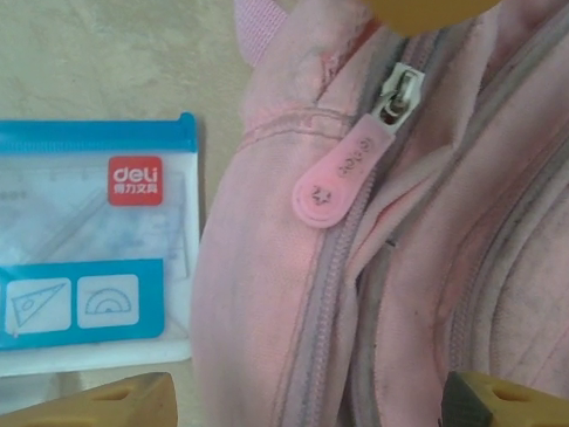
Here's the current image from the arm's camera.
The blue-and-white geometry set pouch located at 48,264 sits 15 cm from the camera.
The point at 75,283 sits 15 cm from the camera.
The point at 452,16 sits 6 cm from the camera.
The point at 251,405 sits 11 cm from the camera.
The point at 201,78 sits 18 cm from the camera.
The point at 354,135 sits 11 cm from the camera.
